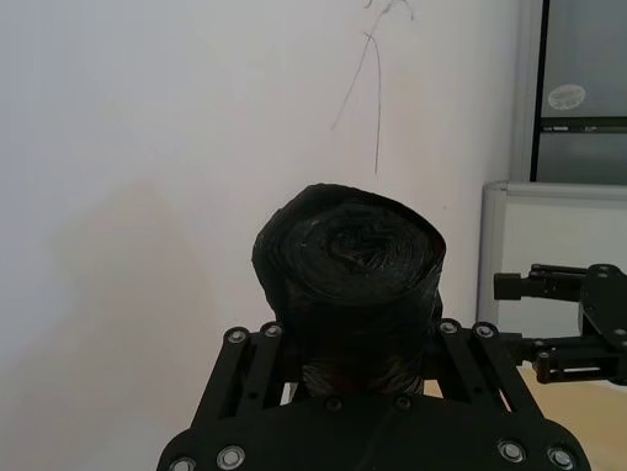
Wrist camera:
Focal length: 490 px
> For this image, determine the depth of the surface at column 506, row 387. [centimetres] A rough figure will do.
approximately 13 cm
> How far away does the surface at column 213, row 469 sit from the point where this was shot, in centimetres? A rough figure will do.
approximately 11 cm
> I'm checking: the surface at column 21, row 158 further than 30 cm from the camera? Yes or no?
no
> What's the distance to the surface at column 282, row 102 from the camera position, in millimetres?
approximately 274 mm
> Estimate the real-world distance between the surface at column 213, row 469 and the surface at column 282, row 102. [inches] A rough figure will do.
approximately 8 in
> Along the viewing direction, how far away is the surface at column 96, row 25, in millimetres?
approximately 173 mm
